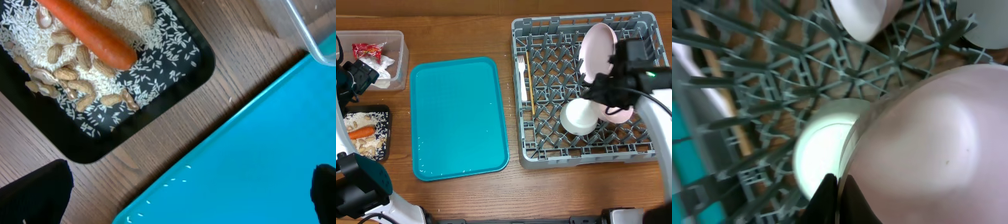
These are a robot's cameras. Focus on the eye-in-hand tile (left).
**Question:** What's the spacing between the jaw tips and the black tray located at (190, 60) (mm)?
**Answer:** 196 mm.

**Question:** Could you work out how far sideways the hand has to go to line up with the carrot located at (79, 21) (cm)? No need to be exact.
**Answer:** Left 11 cm.

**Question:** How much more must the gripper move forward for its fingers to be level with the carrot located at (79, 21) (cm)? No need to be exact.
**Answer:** 18 cm.

